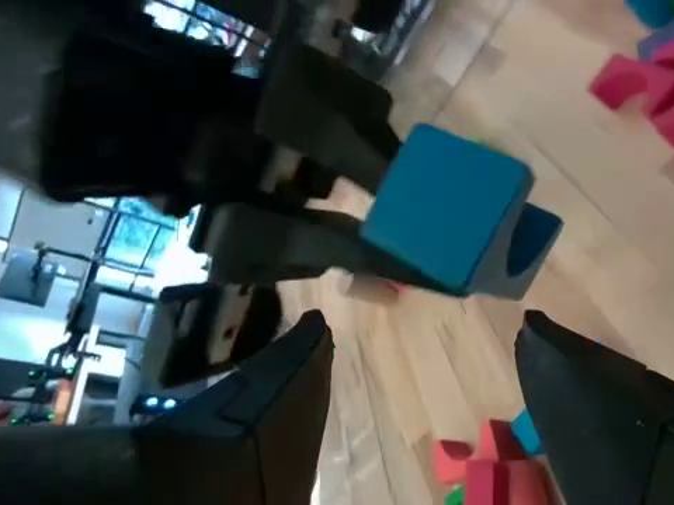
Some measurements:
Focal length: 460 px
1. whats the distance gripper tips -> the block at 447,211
Roughly 31 millimeters.
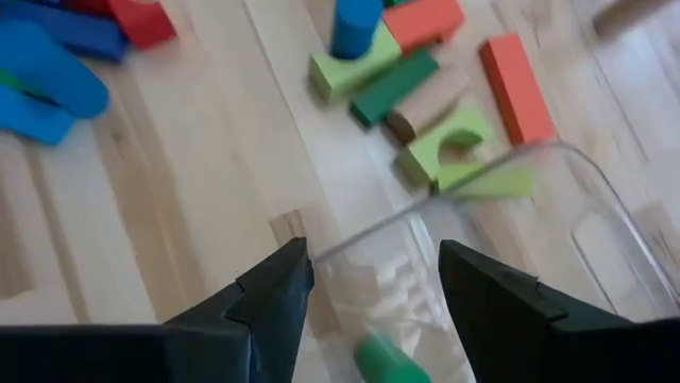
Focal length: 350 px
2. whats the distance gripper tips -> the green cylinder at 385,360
Roughly 113 millimeters.
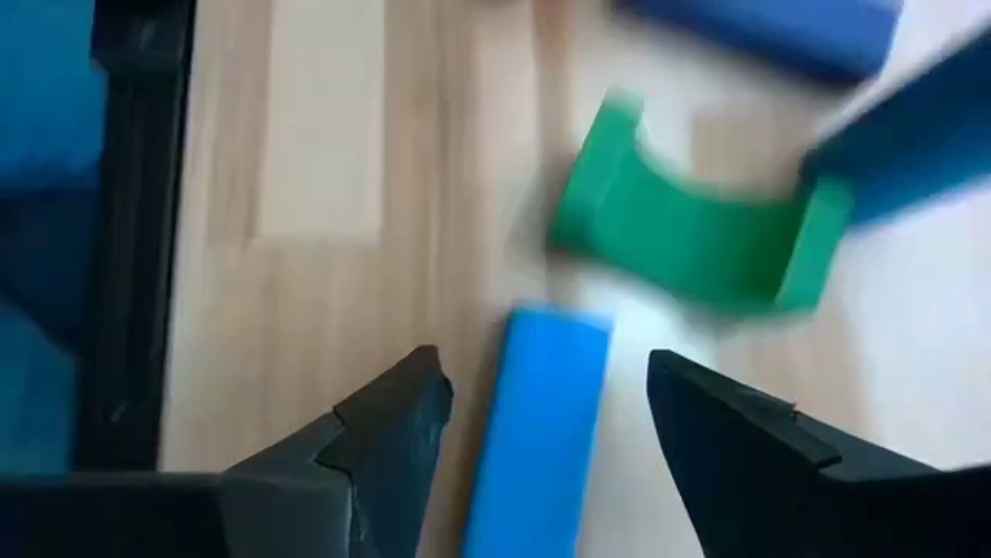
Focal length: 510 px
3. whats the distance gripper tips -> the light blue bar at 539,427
Roughly 18 millimeters.
